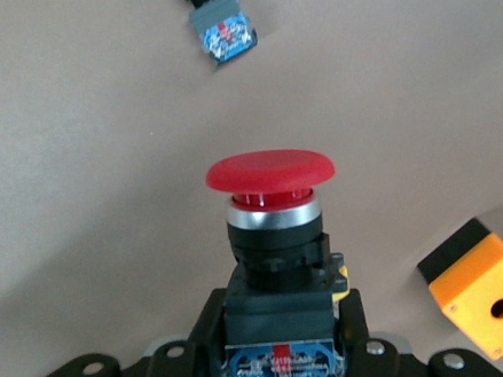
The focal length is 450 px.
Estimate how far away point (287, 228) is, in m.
0.128
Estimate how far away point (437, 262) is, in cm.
38.9
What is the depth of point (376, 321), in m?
0.417
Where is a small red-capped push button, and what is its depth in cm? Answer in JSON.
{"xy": [264, 181], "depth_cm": 12.7}
